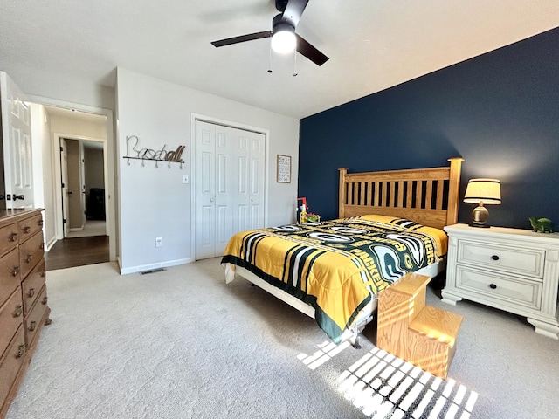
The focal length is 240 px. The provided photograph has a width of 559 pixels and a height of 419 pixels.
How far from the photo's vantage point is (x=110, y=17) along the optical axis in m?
1.95

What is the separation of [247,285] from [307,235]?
933mm

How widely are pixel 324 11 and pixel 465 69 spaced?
1802 mm

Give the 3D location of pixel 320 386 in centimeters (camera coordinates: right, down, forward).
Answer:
(22, 95, 128)

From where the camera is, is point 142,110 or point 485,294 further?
point 142,110

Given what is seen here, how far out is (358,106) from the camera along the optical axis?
3611 mm

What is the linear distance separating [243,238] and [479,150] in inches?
104

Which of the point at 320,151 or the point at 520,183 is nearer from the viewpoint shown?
the point at 520,183

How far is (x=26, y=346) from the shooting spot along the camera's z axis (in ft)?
4.35

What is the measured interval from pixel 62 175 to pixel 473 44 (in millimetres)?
7017

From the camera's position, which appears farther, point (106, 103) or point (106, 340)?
point (106, 103)

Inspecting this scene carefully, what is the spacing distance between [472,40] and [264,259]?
278cm

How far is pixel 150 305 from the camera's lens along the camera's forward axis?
7.02ft

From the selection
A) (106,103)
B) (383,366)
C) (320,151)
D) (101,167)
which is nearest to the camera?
(383,366)

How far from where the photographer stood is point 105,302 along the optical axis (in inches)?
86.0

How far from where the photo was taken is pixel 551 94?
2115mm

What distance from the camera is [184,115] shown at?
129 inches

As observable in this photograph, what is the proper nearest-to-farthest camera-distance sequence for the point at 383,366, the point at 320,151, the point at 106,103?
1. the point at 383,366
2. the point at 106,103
3. the point at 320,151

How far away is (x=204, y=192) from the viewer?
3592 mm

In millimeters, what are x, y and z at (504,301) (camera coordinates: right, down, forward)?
(1869, 766, 1979)

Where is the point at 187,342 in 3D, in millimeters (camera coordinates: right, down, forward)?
(-633, 915, 1636)

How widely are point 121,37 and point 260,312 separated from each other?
2.81m

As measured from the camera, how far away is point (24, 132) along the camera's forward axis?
2125mm
